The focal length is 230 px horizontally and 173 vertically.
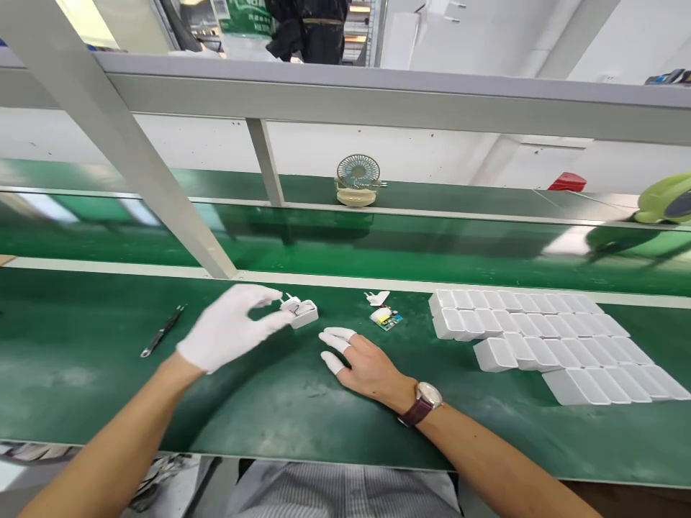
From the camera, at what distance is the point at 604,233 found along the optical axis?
1.04 metres

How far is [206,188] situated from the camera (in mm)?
1386

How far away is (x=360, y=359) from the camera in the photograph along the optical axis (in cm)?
32.2

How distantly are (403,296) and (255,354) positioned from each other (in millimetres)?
337

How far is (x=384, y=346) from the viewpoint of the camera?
41.3cm

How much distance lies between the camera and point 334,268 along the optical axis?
5.752 ft

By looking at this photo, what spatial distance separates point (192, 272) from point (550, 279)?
0.93 m

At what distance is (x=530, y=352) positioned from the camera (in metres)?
0.37

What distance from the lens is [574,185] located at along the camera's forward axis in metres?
2.08

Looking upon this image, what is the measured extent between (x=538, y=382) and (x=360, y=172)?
2.769ft

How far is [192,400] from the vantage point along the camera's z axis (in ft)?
1.12

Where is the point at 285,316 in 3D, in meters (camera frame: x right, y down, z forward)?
(-0.074, 0.096, 0.281)

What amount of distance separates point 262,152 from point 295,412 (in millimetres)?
807

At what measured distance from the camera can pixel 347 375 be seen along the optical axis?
1.087 feet

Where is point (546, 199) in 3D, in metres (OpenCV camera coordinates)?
(1.034, -0.402, 1.143)

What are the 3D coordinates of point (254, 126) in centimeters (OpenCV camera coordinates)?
(-24.2, -46.8, 61.2)
